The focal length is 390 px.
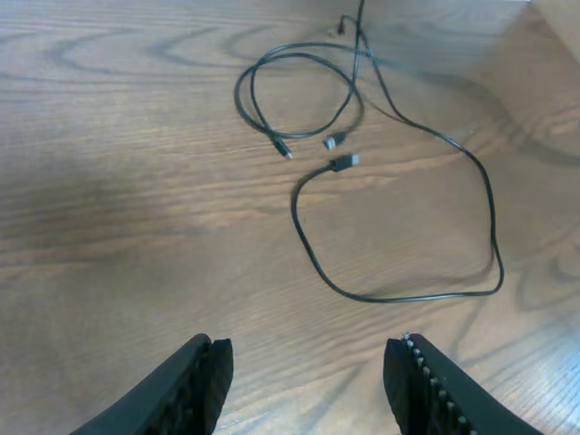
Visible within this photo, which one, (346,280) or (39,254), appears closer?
(39,254)

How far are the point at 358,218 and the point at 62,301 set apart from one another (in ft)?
1.024

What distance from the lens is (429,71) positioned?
64.7 centimetres

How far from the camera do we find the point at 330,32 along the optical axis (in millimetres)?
613

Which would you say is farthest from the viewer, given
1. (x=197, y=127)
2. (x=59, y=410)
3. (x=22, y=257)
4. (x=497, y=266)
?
(x=497, y=266)

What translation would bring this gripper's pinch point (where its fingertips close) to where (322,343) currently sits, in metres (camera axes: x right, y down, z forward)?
(0.028, 0.092, 0.295)

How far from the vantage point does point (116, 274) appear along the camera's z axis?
363 millimetres

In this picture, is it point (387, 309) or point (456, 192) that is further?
point (456, 192)

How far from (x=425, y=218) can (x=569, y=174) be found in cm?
34.0

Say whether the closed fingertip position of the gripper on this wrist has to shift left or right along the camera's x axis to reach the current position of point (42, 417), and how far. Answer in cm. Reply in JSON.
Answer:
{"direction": "left", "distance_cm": 19.0}

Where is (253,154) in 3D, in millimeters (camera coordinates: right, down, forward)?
(-43, -75, 466)

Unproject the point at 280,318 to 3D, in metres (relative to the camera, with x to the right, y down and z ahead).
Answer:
(-0.008, 0.100, 0.389)

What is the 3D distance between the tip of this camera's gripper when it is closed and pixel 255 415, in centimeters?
28.8

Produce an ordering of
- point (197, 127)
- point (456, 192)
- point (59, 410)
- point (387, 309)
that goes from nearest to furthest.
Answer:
point (59, 410), point (387, 309), point (197, 127), point (456, 192)

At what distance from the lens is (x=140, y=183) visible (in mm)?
408

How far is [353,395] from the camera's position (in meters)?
0.376

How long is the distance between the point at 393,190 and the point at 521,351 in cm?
24.9

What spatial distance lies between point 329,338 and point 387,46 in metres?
0.491

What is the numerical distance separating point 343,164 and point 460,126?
24.4 centimetres

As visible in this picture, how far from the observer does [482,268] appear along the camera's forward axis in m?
0.493

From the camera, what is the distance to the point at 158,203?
40.5 centimetres

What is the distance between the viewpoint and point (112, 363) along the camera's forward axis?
331mm

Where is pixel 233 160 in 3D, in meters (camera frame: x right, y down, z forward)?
(-0.064, -0.066, 0.454)

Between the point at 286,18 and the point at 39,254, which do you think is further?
the point at 286,18

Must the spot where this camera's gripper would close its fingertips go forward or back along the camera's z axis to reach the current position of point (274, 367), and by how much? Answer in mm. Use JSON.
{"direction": "forward", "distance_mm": 271}

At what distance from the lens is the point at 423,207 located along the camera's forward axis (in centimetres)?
50.9

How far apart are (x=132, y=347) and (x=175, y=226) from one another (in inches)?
4.69
